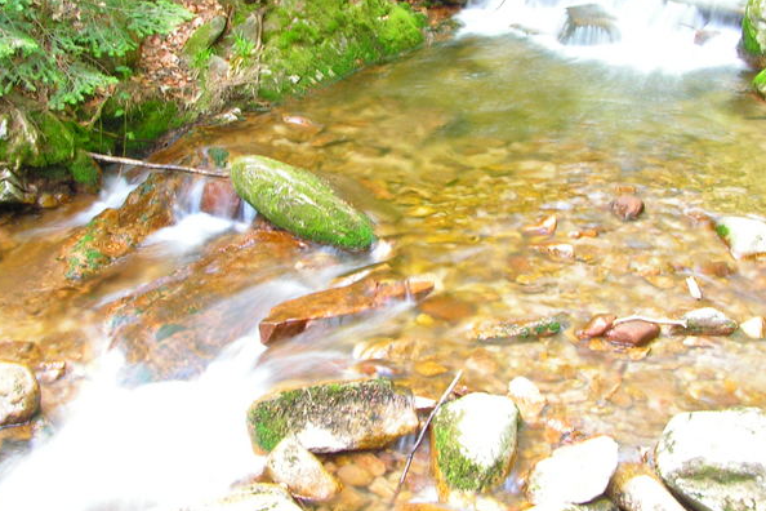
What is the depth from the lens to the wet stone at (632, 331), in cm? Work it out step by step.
Edge pixels: (606, 332), (660, 332)
Actual span across the view ≈ 36.3 cm
Span in pixels = 660 − 606 = 54 px
Focal length ≈ 690 px
Distance from the camera = focal length × actual span ÷ span in pixels = 690 × 36.3 ÷ 54 = 463.8 cm
